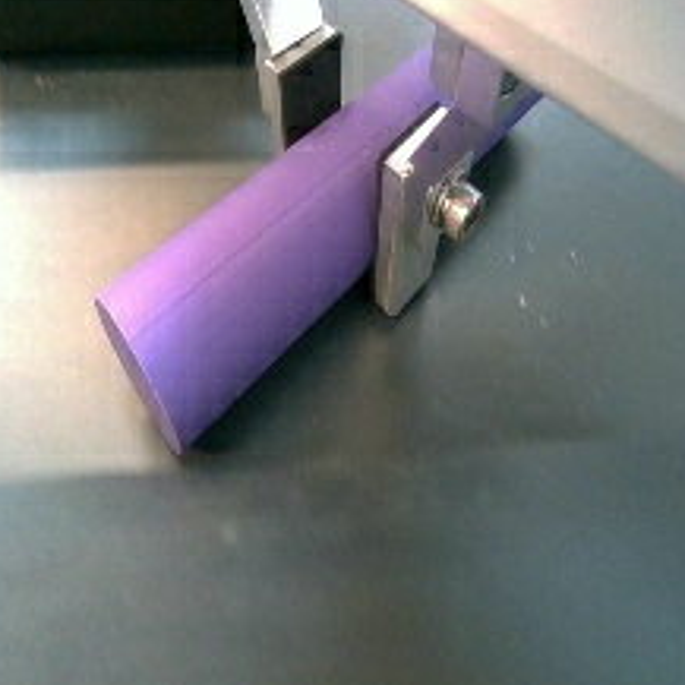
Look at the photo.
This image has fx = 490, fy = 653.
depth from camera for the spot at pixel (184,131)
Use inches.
~7.0 inches
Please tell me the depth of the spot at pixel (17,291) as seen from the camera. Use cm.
~14.3 centimetres
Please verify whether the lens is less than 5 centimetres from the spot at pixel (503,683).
nope
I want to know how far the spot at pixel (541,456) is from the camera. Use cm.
~10.4 centimetres
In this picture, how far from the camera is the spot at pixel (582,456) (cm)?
~10.4 centimetres
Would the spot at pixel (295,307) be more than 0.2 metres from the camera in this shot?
nope
